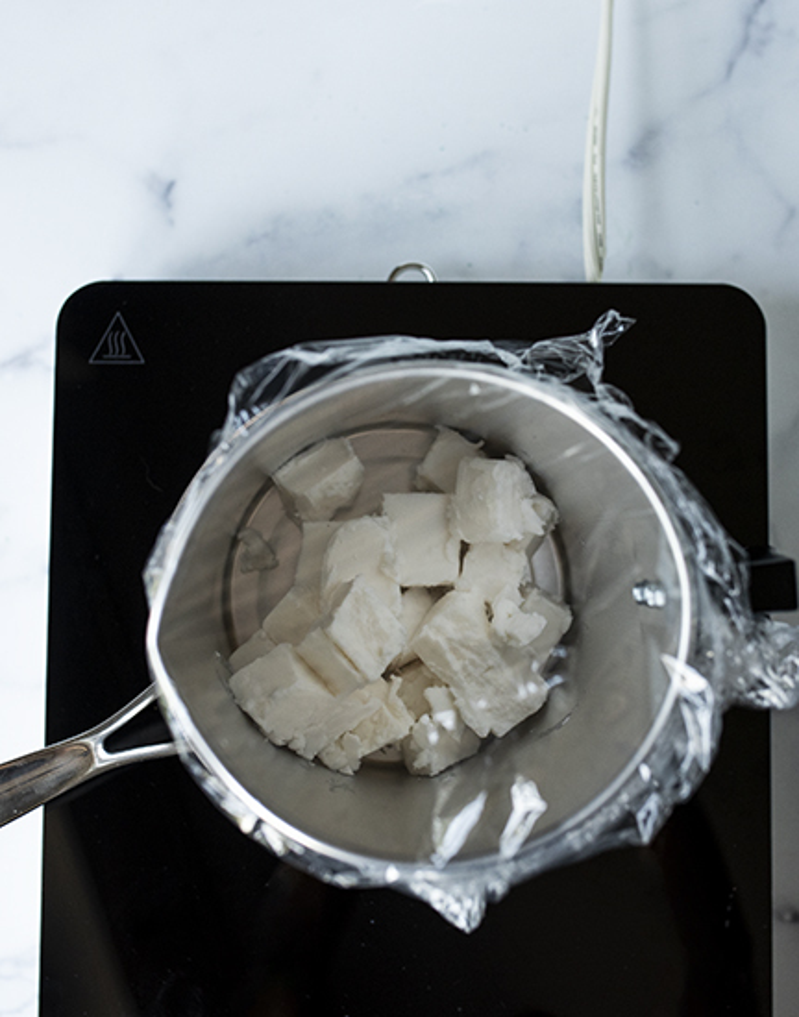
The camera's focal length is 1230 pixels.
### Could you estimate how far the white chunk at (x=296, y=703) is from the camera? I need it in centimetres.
roughly 45 centimetres

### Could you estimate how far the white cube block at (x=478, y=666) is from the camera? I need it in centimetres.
roughly 47 centimetres

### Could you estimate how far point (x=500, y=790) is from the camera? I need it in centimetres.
roughly 47 centimetres

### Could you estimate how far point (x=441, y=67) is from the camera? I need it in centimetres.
roughly 55 centimetres

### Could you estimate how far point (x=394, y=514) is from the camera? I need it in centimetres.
roughly 48 centimetres

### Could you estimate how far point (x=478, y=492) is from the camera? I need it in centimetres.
roughly 46 centimetres

